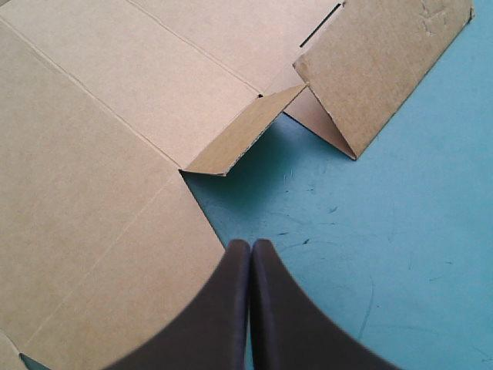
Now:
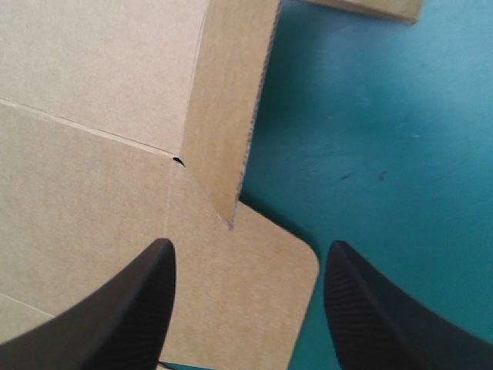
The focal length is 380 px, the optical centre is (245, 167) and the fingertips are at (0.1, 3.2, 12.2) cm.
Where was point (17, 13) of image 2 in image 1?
[136, 57]
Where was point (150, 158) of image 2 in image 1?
[162, 163]
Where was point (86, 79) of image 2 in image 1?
[153, 105]
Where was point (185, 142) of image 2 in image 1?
[196, 160]
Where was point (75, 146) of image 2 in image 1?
[115, 136]
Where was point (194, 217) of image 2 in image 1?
[164, 216]
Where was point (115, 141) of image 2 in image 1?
[146, 144]
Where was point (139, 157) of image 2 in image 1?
[155, 160]
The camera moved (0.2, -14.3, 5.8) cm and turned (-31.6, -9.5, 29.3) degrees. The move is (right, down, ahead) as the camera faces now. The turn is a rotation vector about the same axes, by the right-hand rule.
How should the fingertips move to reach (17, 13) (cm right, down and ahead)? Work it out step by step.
In image 1: (136, 57)
Lens distortion: small
With the camera's turn undone = (136, 57) rotated by (31.6, 9.5, -29.3) degrees = (63, -136)
Shift in y = -136 − 13 = -149 px
Pixels from centre = -136 − 167 = -303 px
Depth = (focal length × move down − pixels from centre × move ahead) ÷ shift = (380 × (-14.3) − (-303) × 5.8) ÷ (-149) = (-5434 − (-1757.4)) ÷ (-149) = -3676.6 ÷ (-149) = 24.7 cm
Right of the camera ≈ -14.7 cm
Down from the camera ≈ -9.8 cm
From the fingertips = (right, down, depth) − fingertips = (-14.7, -9.8, 24.7) − (0.1, 3.2, 12.2) = (-14.8, -13.0, 12.5) cm
Between the fingers? no
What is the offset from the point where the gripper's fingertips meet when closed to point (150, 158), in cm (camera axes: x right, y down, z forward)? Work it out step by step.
In image 1: (162, 163)
Lens distortion: small
With the camera's turn undone = (162, 163) rotated by (31.6, 9.5, -29.3) degrees = (170, -25)
Shift in y = -25 − 158 = -183 px
Pixels from centre = -25 − 167 = -192 px
Depth = (focal length × move down − pixels from centre × move ahead) ÷ shift = (380 × (-14.3) − (-192) × 5.8) ÷ (-183) = (-5434 − (-1113.6)) ÷ (-183) = -4320.4 ÷ (-183) = 23.6 cm
Right of the camera = (x − centre x) × depth ÷ focal length = (150 − 245) × 23.6 ÷ 380 = -5.9 cm
Down from the camera = (y − centre y) × depth ÷ focal length = (158 − 167) × 23.6 ÷ 380 = -0.6 cm
From the fingertips = (right, down, depth) − fingertips = (-5.9, -0.6, 23.6) − (0.1, 3.2, 12.2) = (-6.0, -3.8, 11.4) cm
Between the fingers? no
